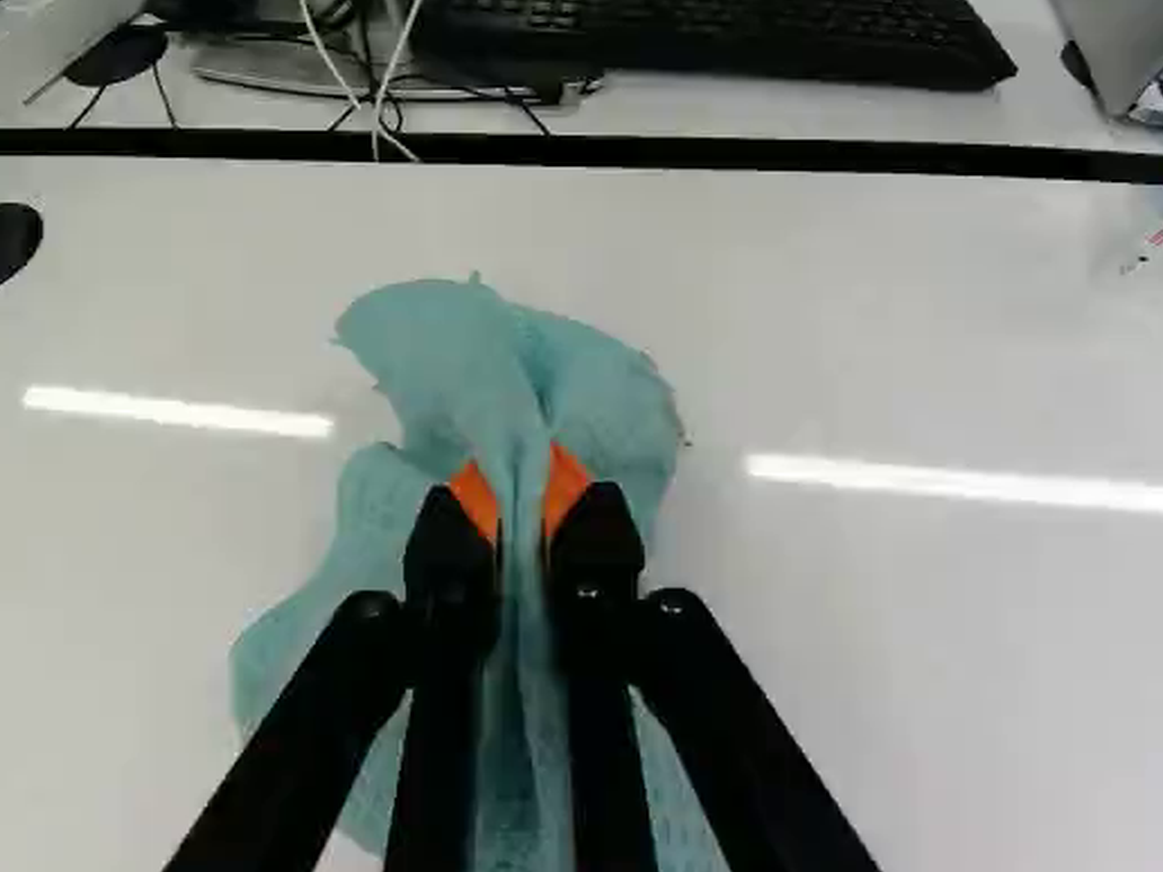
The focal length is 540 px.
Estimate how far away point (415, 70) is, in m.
0.420
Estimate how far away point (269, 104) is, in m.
0.424
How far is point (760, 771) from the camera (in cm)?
9.0
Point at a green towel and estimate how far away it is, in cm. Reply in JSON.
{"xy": [487, 379], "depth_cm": 16.4}
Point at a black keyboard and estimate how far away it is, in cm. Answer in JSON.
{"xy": [774, 28], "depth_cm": 39.2}
